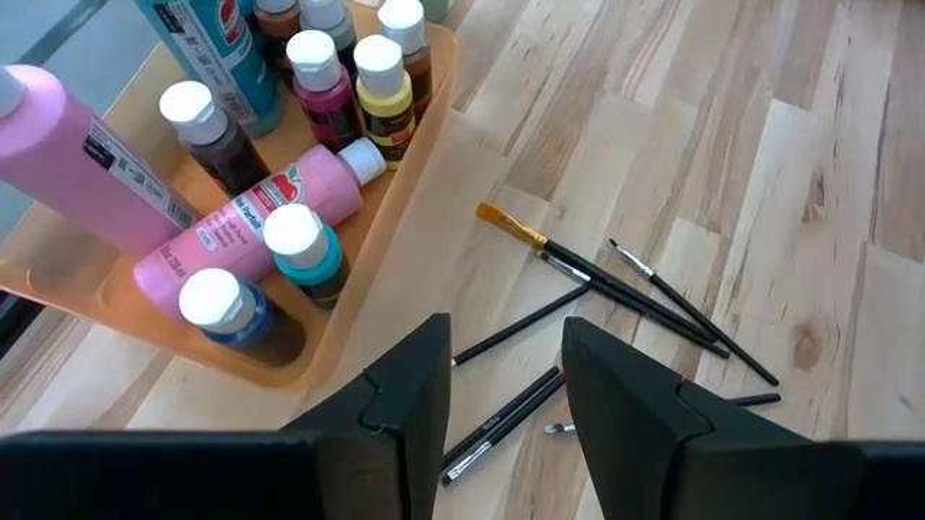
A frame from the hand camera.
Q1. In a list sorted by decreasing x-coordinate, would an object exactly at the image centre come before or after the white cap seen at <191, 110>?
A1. before

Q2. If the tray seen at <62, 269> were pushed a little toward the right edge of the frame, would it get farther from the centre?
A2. no

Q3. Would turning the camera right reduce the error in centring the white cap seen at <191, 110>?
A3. no

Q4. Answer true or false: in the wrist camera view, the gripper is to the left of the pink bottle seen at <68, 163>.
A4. false

